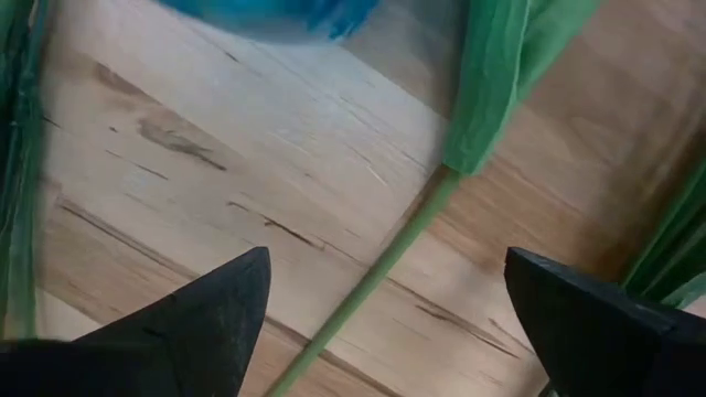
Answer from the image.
Q: Left or right of the gripper: the blue vase seen at 265,17?
A: left
Q: Gripper aimed at the green stem seen at 364,289, within 4 cm? Return a boolean.
A: true
Q: In the approach direction, what's the distance between the fingertips and the blue vase seen at 265,17? Give it in centimetres. Digits only.
A: 1.6
